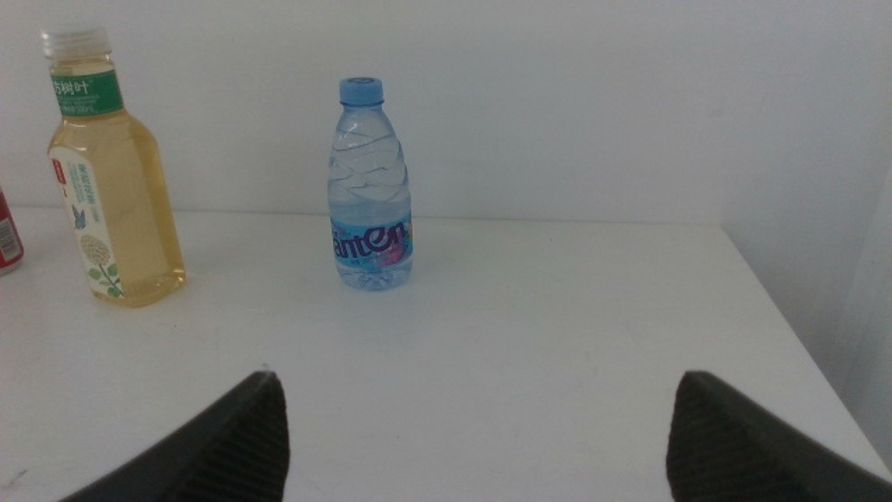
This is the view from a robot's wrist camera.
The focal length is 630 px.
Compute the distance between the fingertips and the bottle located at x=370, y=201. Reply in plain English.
My estimate: 0.377 m.
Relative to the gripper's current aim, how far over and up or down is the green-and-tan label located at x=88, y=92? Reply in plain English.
Roughly 0.248 m to the left and 0.027 m up.
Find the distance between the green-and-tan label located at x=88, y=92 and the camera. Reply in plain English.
Estimated at 0.427 m.
